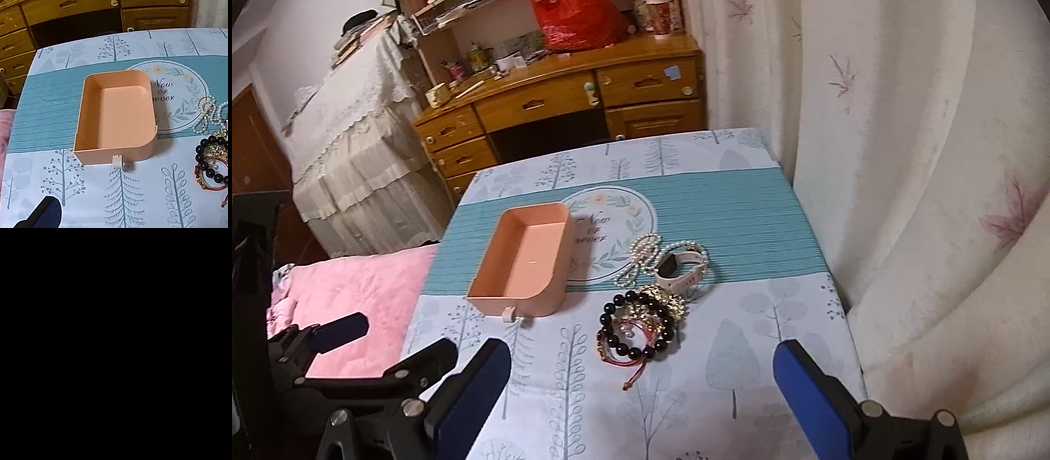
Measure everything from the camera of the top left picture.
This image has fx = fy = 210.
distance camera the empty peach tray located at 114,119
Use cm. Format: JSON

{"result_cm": 40.2}

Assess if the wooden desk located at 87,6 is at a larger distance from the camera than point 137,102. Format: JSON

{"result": true}

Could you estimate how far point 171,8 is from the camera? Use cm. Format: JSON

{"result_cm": 93.3}

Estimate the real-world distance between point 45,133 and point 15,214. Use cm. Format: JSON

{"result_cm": 16.9}

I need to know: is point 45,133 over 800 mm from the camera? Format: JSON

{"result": false}

